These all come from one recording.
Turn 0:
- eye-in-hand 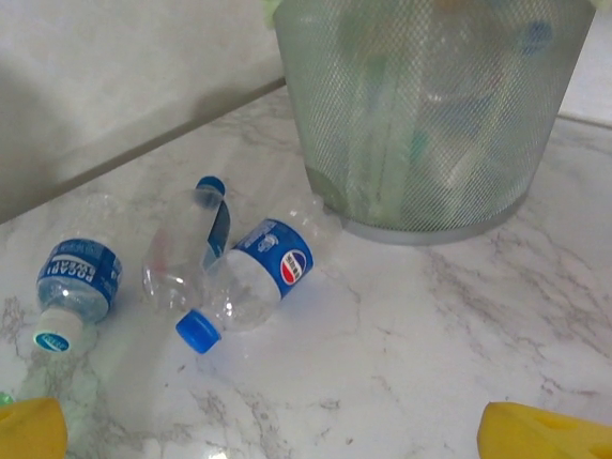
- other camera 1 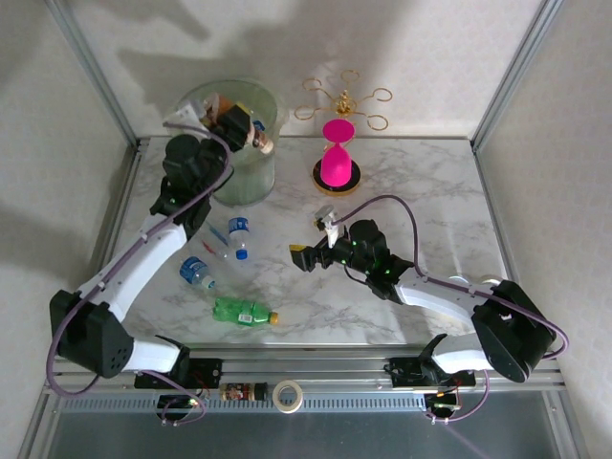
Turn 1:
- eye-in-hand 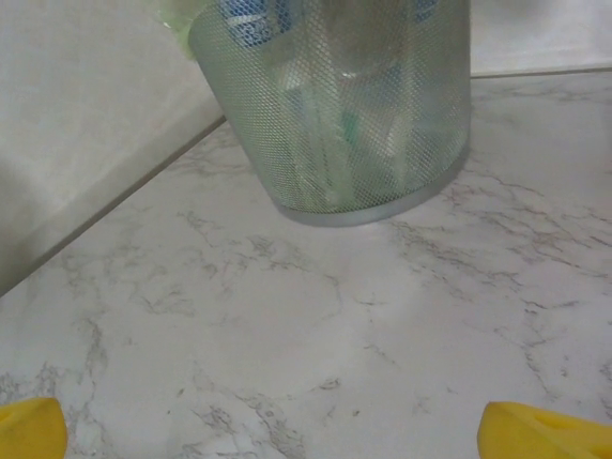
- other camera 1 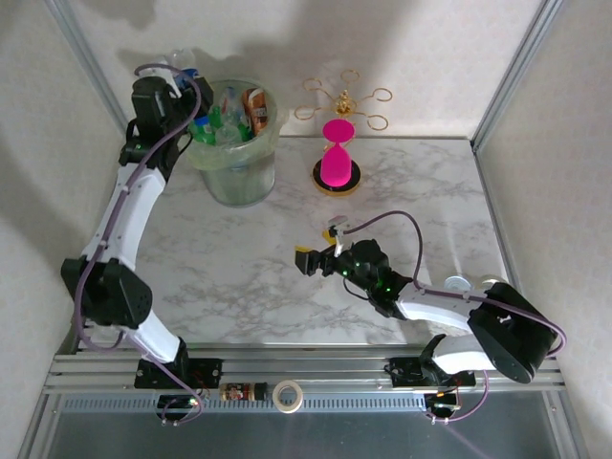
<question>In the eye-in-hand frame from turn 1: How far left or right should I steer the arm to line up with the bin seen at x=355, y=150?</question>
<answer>0.065 m to the right</answer>
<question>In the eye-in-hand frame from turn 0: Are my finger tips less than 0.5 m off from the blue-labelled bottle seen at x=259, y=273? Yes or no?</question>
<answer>yes</answer>
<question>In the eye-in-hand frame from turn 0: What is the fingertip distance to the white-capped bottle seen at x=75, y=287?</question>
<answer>approximately 0.288 m</answer>
